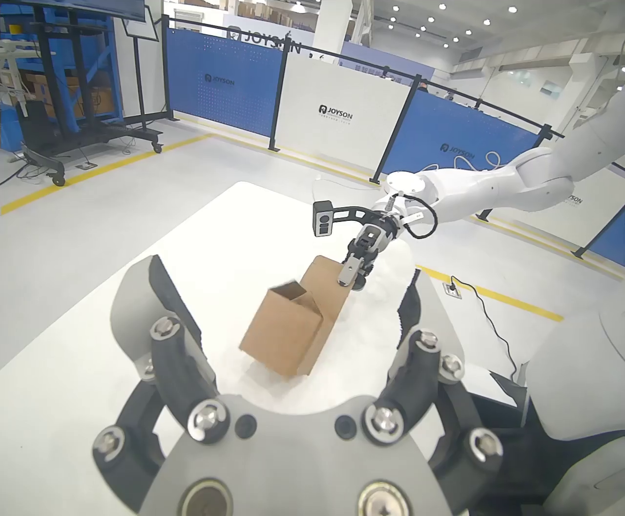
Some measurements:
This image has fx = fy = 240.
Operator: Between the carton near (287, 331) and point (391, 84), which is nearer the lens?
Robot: the carton near (287, 331)
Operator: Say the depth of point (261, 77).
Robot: 266.0 centimeters
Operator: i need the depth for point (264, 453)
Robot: 5.3 centimeters
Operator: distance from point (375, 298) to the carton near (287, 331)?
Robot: 29.0 centimeters
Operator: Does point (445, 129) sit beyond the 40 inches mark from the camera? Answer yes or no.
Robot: yes
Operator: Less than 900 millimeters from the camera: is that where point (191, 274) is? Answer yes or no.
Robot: yes
